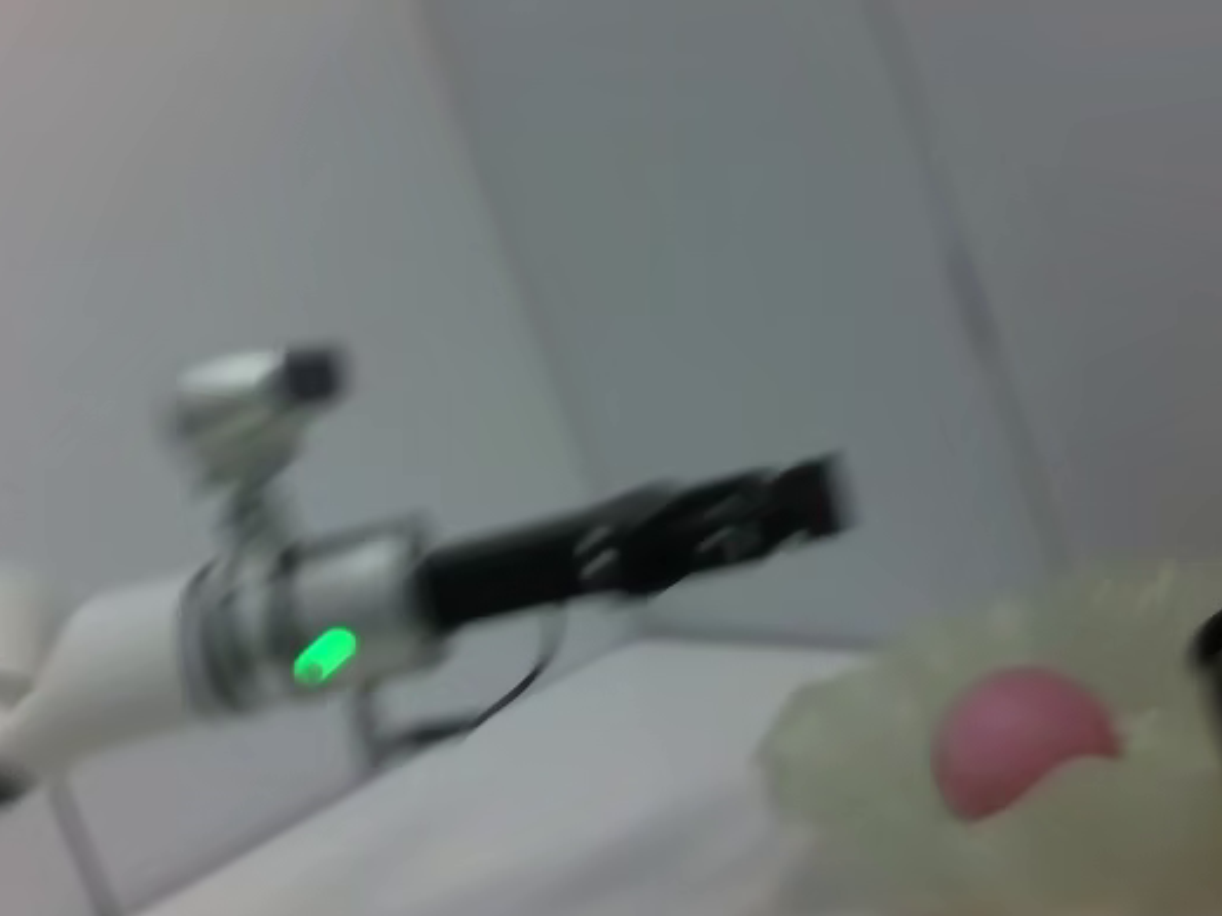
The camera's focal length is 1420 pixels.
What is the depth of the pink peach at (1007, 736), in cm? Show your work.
Real size: about 6.6 cm
Edges: (933, 773), (1092, 695)
Apparent size = sqrt((1092 - 933)^2 + (773 - 695)^2) = 177 px
Distance from the camera = focal length * real size / apparent size = 1420 * 6.6 / 177 = 52.9 cm
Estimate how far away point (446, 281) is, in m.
0.959
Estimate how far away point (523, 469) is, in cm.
97.8
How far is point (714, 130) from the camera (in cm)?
76.3
